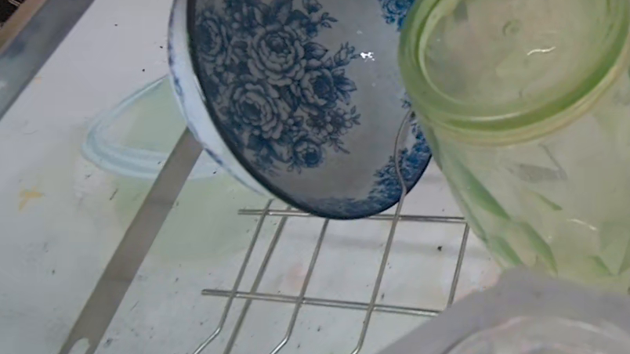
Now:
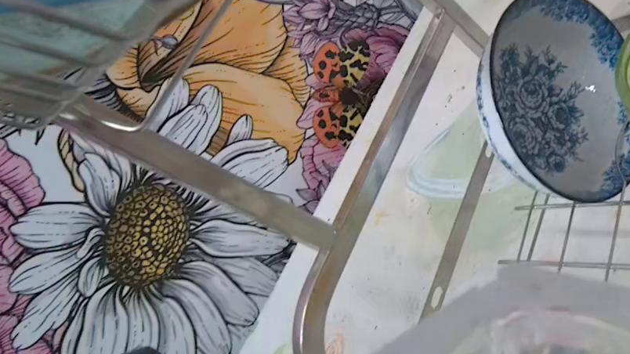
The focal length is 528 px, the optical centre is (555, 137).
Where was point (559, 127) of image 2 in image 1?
[317, 102]
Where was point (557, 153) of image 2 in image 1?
[311, 139]
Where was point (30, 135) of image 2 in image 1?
out of view
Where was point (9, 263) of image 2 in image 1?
out of view
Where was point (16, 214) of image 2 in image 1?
out of view
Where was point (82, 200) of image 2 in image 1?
out of view
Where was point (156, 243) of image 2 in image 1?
out of view
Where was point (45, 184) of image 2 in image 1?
out of view
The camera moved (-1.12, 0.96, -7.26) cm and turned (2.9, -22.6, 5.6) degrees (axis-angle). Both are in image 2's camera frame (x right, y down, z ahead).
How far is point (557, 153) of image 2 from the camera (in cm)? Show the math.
Match in image 1: (311, 139)
Lens distortion: small
Without the rotation = (311, 139) rotated by (-2.9, 22.6, -5.6) degrees = (537, 177)
Parallax in y = 177 - 153 = 24 px
Pixels from centre = 177 - 137 = 40 px
Depth = (focal length · move down - pixels from centre · move ahead) / parallax = (528 · 0.96 - 40 · (-7.26)) / 24 = (506.88 - (-290.4)) / 24 = 797.28 / 24 = 33.2 cm
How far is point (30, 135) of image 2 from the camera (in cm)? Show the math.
Match in image 1: out of view, so can't triangulate
Depth ≈ 52.2 cm
